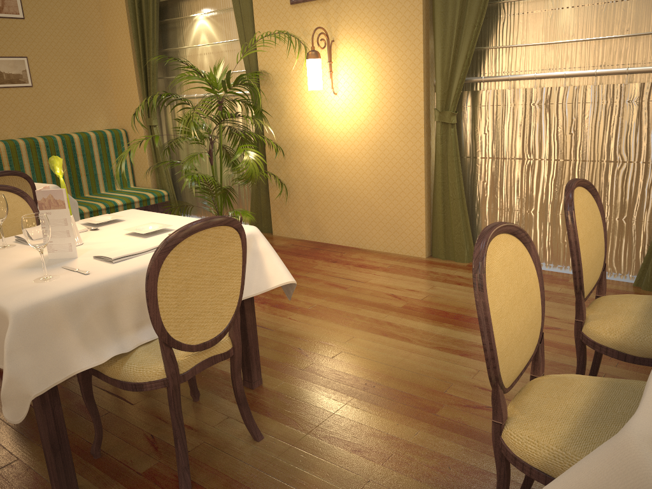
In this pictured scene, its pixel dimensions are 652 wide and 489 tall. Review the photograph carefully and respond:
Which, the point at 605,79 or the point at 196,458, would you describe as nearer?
the point at 196,458

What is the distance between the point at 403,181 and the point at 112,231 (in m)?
2.43

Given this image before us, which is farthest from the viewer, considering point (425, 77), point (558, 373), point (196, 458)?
point (425, 77)

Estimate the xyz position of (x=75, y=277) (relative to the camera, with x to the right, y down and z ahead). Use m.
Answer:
(-0.87, 0.12, 1.96)

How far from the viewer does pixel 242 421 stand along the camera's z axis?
7.85 ft

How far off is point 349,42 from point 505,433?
3578mm

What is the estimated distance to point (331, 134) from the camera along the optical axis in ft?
15.5

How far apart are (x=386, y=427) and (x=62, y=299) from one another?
1.32 metres

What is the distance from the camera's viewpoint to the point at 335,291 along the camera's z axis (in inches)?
151

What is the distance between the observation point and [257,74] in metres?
4.78

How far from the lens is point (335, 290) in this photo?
3868mm

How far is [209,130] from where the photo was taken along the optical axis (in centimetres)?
490

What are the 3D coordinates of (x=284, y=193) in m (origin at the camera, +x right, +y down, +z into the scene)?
(-0.38, -0.47, 5.21)

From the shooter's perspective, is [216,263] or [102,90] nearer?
[216,263]

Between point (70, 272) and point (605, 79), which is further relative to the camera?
point (605, 79)

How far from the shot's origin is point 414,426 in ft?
7.49

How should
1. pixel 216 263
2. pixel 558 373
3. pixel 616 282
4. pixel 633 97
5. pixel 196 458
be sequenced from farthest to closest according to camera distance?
pixel 616 282 > pixel 633 97 > pixel 558 373 > pixel 196 458 > pixel 216 263

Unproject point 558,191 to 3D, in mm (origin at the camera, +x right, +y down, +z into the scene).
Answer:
(1587, -364, 3862)

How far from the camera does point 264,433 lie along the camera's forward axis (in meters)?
2.30

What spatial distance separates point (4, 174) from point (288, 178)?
2312 mm

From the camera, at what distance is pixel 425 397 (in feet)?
8.16

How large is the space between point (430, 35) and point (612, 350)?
2.84m

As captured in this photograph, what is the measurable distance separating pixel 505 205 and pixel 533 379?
2.62 meters
